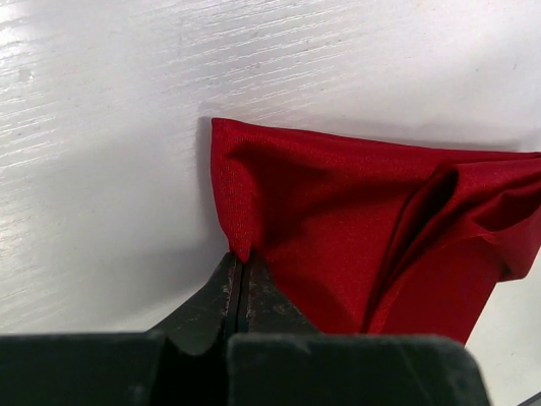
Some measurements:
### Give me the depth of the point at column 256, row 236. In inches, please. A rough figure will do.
6 inches.

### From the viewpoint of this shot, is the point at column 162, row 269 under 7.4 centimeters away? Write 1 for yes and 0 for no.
0

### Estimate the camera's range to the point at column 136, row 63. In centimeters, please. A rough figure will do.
11 centimeters.

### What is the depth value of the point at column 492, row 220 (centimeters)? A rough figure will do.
18 centimeters.

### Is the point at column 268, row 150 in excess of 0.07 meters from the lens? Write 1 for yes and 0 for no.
1

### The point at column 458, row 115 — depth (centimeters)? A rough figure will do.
17 centimeters.

